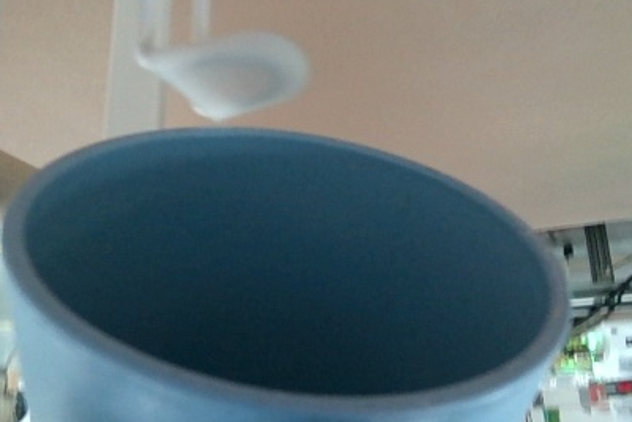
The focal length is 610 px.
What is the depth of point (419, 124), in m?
0.446
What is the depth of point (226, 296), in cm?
12.6
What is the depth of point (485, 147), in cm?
48.7
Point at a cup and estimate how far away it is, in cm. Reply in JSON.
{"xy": [278, 410], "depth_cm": 6.2}
